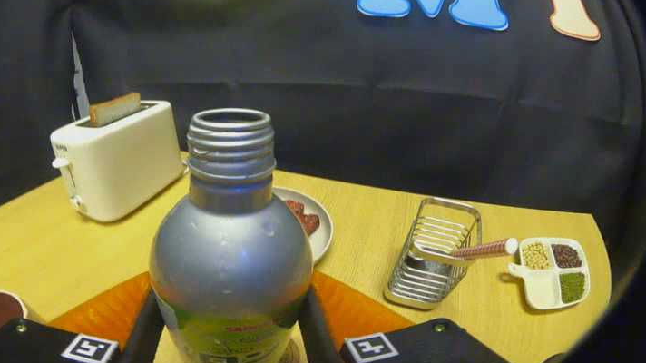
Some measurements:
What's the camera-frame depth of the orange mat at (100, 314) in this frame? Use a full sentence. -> Relative to the camera, the orange mat at (100, 314) sits at a depth of 0.078 m.
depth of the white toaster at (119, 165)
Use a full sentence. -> Relative to the camera, the white toaster at (119, 165) sits at a depth of 0.365 m.
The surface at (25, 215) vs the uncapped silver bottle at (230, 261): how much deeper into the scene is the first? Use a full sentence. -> The camera's distance to the surface at (25, 215) is greater than its distance to the uncapped silver bottle at (230, 261) by 0.262 m.
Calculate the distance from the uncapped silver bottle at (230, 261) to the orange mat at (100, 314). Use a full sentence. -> The orange mat at (100, 314) lies at a distance from the uncapped silver bottle at (230, 261) of about 0.060 m.
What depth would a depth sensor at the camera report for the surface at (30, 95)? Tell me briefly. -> The depth of the surface at (30, 95) is 0.527 m.
